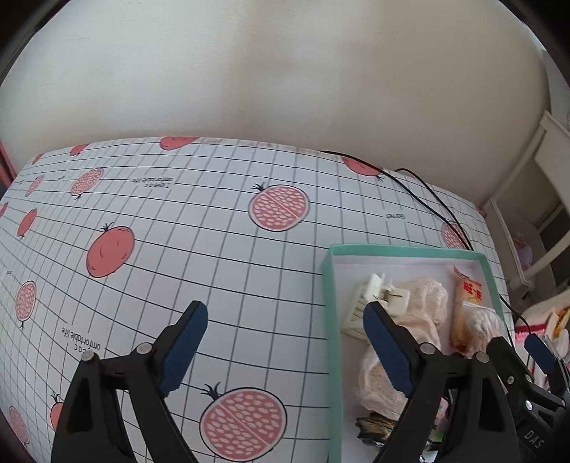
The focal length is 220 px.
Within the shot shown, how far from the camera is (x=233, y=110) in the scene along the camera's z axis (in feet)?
1.050

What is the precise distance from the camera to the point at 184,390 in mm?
130

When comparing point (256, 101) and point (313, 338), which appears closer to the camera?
point (313, 338)

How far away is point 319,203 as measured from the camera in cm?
24.4

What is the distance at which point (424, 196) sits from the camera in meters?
0.281

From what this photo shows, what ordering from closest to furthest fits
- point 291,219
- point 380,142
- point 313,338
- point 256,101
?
point 313,338
point 291,219
point 256,101
point 380,142

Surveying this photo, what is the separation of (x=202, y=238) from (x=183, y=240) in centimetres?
2.0

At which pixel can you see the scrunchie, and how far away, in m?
(420, 310), 0.133 m

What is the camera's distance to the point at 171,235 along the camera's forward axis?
7.94 inches

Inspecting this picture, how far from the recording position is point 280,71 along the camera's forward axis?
0.848 ft

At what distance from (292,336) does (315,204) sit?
0.475 ft

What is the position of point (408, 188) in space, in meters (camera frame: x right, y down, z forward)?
(0.182, -0.082, 0.278)

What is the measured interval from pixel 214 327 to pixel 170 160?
23.7cm

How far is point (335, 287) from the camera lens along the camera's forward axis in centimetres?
15.6

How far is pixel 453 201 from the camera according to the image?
11.36 inches

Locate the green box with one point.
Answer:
(329,320)

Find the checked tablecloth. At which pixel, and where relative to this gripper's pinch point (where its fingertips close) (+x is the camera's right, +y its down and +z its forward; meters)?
(178, 220), offset (-0.112, -0.060, 0.081)

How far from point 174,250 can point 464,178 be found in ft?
1.727

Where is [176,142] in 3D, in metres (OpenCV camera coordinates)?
(-0.169, -0.160, 0.287)

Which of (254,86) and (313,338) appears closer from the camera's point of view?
(313,338)
